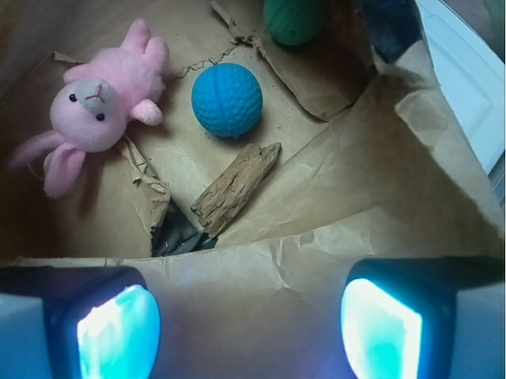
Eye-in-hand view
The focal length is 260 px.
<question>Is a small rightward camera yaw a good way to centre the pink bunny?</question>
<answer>no</answer>
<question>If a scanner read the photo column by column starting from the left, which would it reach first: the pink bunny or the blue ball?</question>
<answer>the pink bunny</answer>
